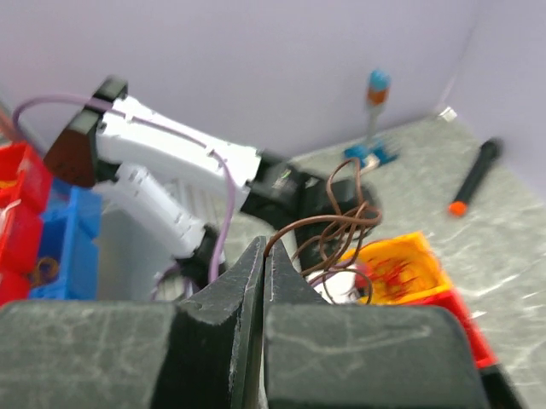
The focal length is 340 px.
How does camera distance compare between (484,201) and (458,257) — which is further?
(484,201)

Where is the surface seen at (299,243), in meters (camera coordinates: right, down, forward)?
(0.026, 0.054, 0.446)

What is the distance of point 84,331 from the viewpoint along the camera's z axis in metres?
0.03

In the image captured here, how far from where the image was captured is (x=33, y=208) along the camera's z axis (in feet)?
1.87

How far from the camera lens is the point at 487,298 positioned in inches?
24.58

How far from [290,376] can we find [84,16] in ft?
2.25

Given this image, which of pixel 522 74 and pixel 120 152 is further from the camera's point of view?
pixel 522 74

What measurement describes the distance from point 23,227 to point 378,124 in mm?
850

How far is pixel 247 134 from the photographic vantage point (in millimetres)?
830

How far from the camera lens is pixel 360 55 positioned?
76.5 centimetres

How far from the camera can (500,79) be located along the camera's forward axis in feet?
2.52

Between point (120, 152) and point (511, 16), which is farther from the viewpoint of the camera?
point (511, 16)

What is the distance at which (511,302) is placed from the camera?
0.62 meters

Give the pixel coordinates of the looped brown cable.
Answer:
(336, 224)

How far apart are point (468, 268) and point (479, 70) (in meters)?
0.50

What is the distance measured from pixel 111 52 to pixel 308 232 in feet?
1.59

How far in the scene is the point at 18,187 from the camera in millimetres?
535

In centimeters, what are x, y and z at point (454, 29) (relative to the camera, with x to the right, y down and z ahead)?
(41.9, -41.5, 79.4)
